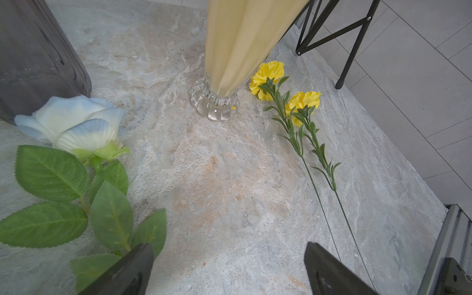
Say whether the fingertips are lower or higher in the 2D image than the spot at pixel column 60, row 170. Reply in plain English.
The fingertips are lower in the 2D image.
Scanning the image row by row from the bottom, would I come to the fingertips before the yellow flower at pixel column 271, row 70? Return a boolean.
True.
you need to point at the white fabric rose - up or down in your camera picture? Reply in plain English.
In the gripper's camera frame, the direction toward the white fabric rose is up.
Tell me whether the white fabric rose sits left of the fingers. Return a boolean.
true
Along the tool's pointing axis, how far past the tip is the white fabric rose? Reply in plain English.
Only counting the approach direction, the white fabric rose is forward of the fingertip plane by 8.4 centimetres.
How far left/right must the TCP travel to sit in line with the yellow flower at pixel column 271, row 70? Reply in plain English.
The arm's lateral step to align the jaws with the yellow flower at pixel column 271, row 70 is 7.8 centimetres right.
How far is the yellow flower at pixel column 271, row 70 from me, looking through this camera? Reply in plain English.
Along the camera's viewing axis, the yellow flower at pixel column 271, row 70 is 31.4 centimetres out.
